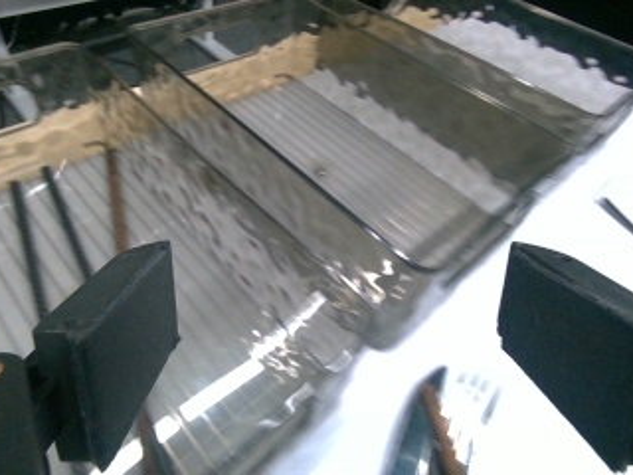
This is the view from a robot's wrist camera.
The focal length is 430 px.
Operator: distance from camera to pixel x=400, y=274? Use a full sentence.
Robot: Pixel x=400, y=274 appears at a camera distance of 18.7 cm.
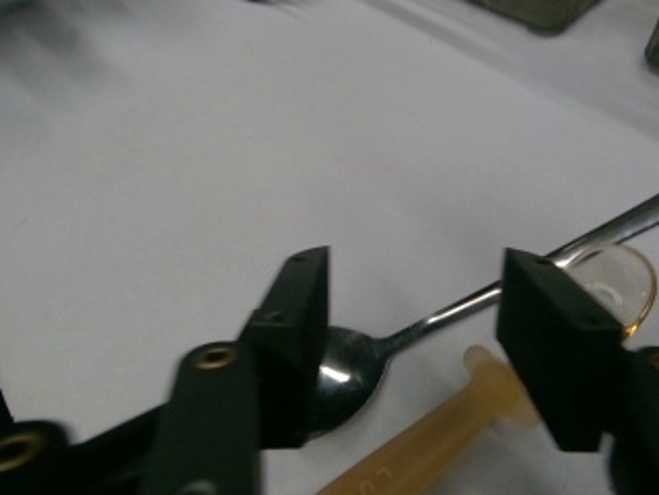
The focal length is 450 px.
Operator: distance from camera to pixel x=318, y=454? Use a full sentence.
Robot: Pixel x=318, y=454 appears at a camera distance of 13.0 cm.
